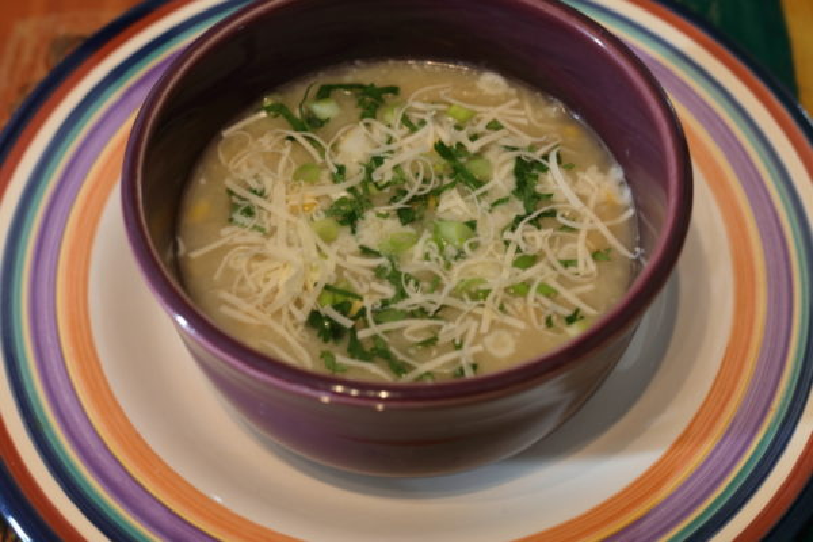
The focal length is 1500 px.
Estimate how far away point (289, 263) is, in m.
0.367
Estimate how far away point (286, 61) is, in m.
0.411
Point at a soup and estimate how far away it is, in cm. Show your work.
Position in the image: (405, 224)
Opposite edges: (178, 232), (633, 220)
Apparent size = √((633 - 178)² + (232 - 220)²) = 455 px
True size ≈ 11.6 cm
Depth = focal length × true size / apparent size = 1500 × 11.6 / 455 = 38.2 cm
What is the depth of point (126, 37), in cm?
42.4
